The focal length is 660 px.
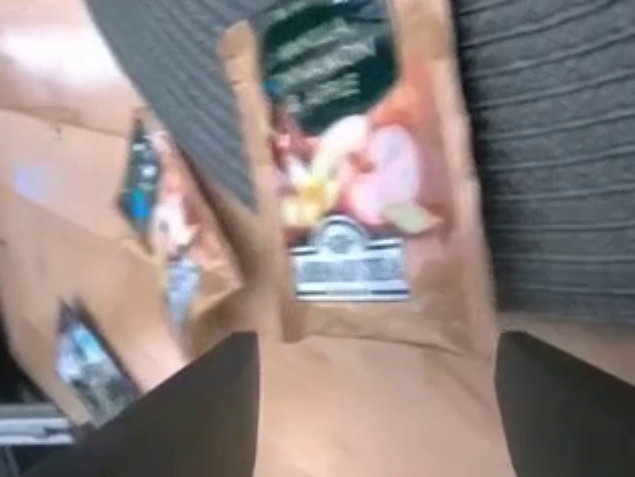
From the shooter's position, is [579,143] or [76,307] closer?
[579,143]

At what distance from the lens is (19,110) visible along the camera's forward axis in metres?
0.32

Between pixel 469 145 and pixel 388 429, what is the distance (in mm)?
78

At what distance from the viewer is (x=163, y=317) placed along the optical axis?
9.88 inches

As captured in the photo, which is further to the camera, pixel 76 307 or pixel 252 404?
pixel 76 307

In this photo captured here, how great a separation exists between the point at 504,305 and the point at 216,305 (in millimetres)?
102

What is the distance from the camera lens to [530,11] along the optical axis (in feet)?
0.33

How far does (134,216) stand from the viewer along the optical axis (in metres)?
0.23

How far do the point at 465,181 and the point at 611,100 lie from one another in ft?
0.09

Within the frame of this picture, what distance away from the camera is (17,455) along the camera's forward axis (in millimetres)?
510

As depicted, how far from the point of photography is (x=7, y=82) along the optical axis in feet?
1.05

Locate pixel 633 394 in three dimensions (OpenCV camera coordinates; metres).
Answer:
(0.039, 0.019, 0.080)

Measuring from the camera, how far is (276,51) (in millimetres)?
145

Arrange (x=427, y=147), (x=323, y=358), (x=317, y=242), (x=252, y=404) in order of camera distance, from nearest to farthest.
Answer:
(x=252, y=404), (x=427, y=147), (x=317, y=242), (x=323, y=358)

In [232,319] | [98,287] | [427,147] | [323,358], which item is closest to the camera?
[427,147]

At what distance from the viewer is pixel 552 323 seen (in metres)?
0.11

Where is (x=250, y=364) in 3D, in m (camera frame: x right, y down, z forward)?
(-0.009, 0.018, 0.092)

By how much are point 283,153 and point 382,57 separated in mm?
36

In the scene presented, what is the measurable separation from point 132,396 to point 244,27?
0.660ft

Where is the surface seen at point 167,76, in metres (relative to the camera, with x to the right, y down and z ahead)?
(-0.044, -0.047, 0.193)

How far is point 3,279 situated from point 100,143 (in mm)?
251

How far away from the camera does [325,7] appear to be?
13.1 cm

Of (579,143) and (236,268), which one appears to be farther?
(236,268)
